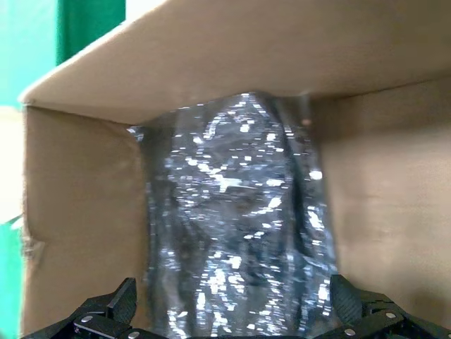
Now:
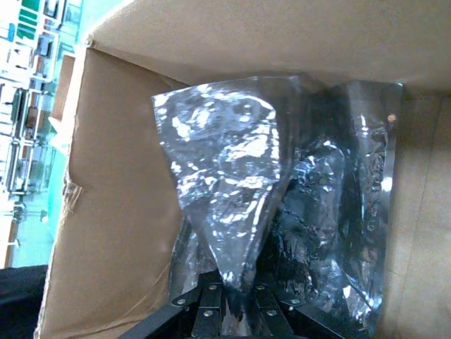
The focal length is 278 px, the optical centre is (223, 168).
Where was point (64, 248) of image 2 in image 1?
[34, 310]
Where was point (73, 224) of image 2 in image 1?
[40, 282]
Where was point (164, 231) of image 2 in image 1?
[133, 267]
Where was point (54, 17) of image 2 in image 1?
out of view
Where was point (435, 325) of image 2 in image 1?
[376, 275]
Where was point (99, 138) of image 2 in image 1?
[52, 190]
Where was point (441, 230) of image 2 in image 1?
[361, 200]
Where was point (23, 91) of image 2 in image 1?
out of view
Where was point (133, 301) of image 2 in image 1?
out of view
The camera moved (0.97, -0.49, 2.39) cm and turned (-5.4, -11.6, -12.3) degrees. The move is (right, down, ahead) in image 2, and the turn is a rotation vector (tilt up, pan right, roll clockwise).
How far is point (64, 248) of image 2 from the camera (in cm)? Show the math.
Match in image 1: (34, 310)
Lens distortion: small
Without the rotation = (34, 310) rotated by (5.4, 11.6, 12.3) degrees = (93, 234)
Parallax in x = 93 - 64 = 29 px
Pixels from centre = 93 - 223 = -130 px
Depth = (focal length * move right - pixels from centre * move ahead) / parallax = (278 * 0.97 - (-130) * 2.39) / 29 = (269.66 - (-310.7)) / 29 = 580.36 / 29 = 20.0 cm
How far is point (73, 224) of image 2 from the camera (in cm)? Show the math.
Match in image 1: (40, 282)
Lens distortion: small
Without the rotation = (40, 282) rotated by (5.4, 11.6, 12.3) degrees = (101, 212)
Parallax in x = 101 - 73 = 28 px
Pixels from centre = 101 - 223 = -122 px
Depth = (focal length * move right - pixels from centre * move ahead) / parallax = (278 * 0.97 - (-122) * 2.39) / 28 = (269.66 - (-291.58)) / 28 = 561.24 / 28 = 20.0 cm
